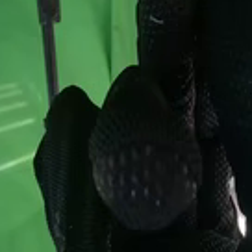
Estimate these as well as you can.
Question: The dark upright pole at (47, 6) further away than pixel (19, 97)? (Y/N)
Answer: N

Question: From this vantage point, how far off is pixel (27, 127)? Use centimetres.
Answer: 114.5 cm

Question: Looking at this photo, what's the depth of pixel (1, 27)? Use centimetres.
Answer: 103.1 cm

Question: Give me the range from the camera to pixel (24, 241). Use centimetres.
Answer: 121.6 cm

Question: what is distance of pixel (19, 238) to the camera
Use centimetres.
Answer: 119.9 cm

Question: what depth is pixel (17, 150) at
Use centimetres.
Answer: 114.1 cm

